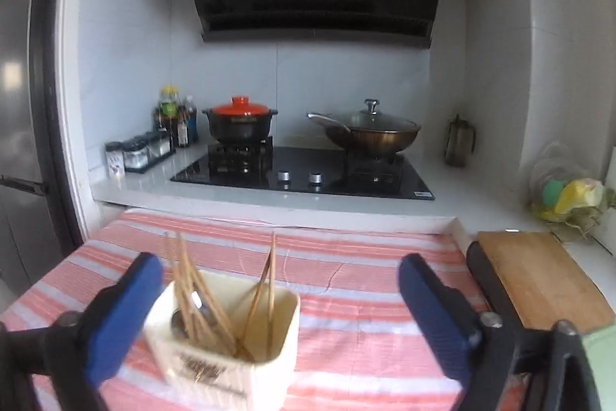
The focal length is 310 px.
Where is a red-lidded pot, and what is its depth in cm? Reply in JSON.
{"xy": [238, 123], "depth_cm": 93.4}
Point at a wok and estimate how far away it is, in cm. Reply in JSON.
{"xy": [368, 132], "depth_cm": 80.7}
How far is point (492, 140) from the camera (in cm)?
82.8
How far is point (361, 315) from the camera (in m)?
0.442
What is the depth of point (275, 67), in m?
1.188
